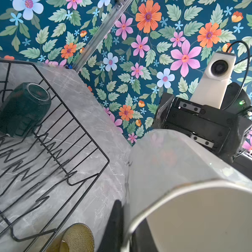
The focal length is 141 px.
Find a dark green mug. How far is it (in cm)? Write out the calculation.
Pixel: (22, 111)
Edge pixels: (6, 134), (41, 86)
Apparent size = sqrt((41 - 6)^2 + (134 - 86)^2) = 59 px
True size: about 13.2 cm
Distance from the camera = focal length * true size / apparent size = 141 * 13.2 / 59 = 31.5 cm
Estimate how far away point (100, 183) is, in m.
0.491
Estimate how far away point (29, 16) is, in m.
0.439
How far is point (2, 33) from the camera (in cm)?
42.7
